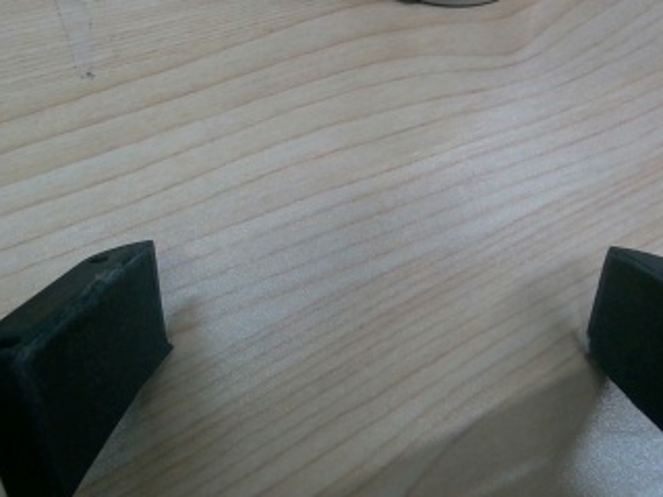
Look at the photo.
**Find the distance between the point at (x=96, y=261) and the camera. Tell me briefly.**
Looks like 77mm.

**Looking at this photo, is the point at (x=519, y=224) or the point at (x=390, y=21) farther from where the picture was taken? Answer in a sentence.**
I think the point at (x=390, y=21).

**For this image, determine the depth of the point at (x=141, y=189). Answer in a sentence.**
The depth is 115mm.

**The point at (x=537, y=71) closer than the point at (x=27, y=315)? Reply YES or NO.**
NO.

